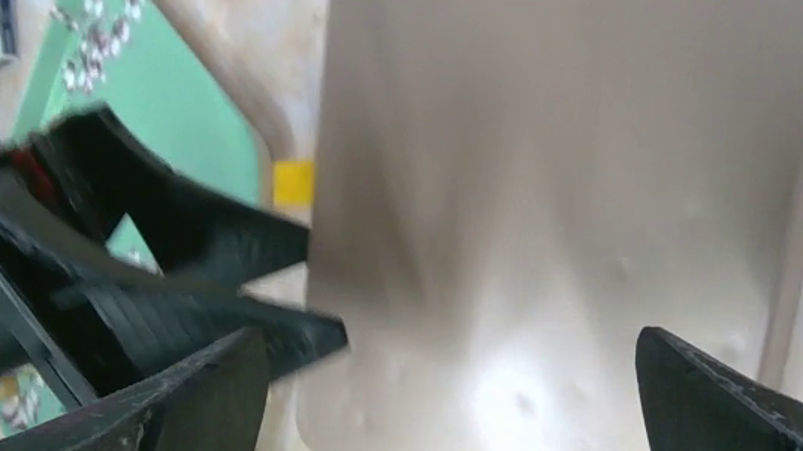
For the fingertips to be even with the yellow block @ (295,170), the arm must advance 19.3 centimetres.
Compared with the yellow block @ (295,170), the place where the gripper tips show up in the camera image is lower.
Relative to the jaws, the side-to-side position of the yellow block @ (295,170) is 9.6 centimetres to the left.
